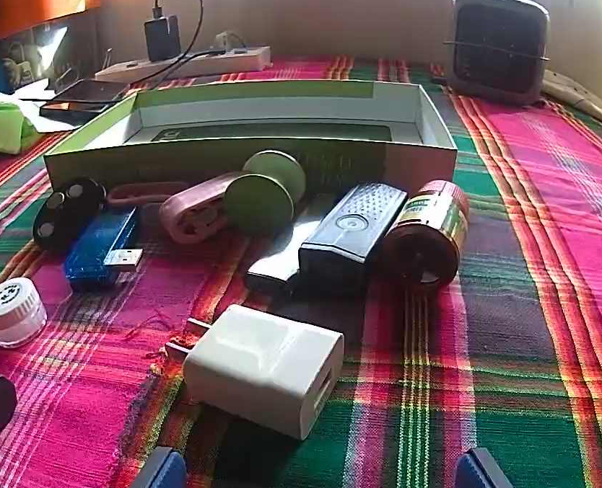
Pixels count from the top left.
lens-to-white charger @ (265,368) distance = 0.118 metres
distance camera to the spot at pixel (415,479) = 0.106 metres
depth of the spot at pixel (538,249) = 0.204 metres
estimated depth of the spot at pixel (237,343) = 0.127 metres
